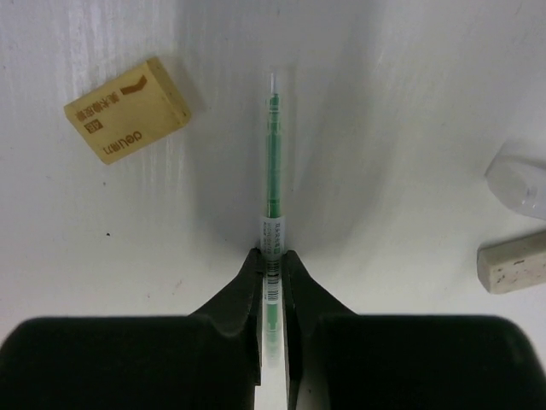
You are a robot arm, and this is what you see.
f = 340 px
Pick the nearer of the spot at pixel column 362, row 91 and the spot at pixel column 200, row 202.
the spot at pixel column 362, row 91

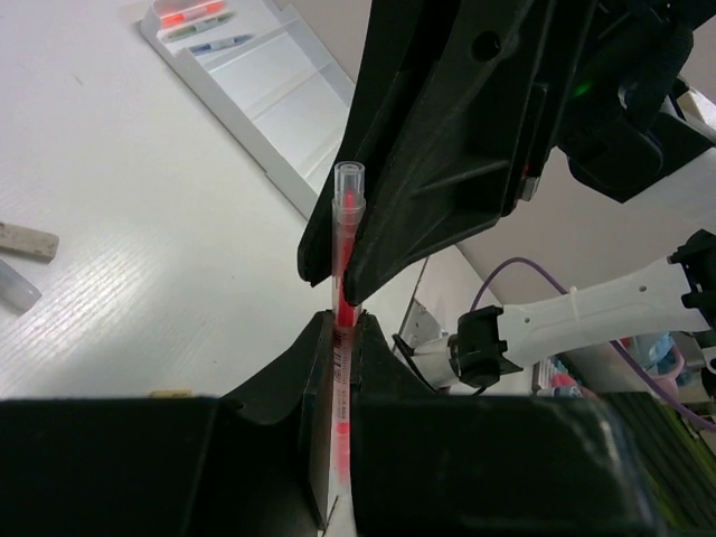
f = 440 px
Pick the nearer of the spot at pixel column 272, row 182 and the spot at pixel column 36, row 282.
the spot at pixel column 36, row 282

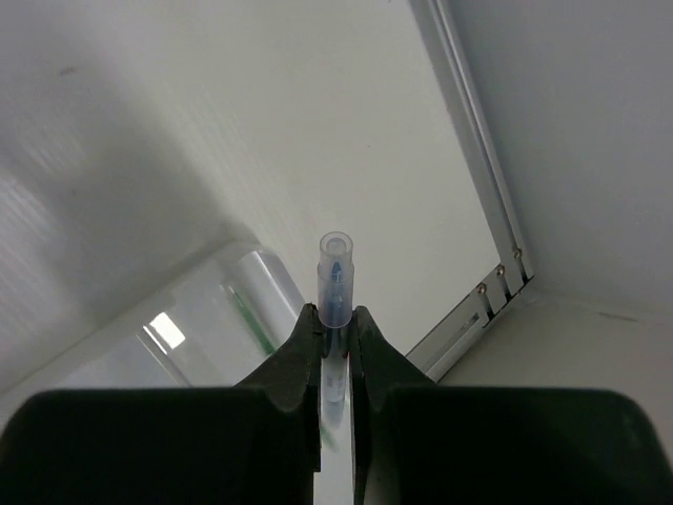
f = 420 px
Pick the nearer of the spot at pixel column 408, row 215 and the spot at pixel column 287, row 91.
the spot at pixel column 287, row 91

